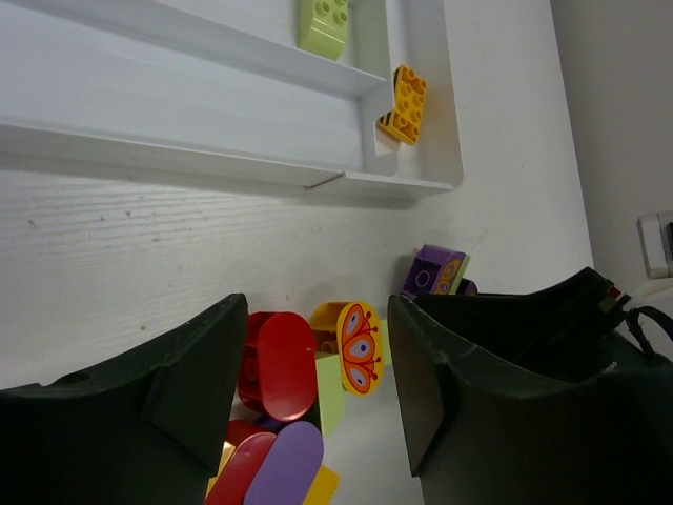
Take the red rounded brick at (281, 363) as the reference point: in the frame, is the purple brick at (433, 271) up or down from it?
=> up
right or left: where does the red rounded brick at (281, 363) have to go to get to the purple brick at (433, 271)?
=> right
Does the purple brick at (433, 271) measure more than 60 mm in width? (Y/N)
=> N.
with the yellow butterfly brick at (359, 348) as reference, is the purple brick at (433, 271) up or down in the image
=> up
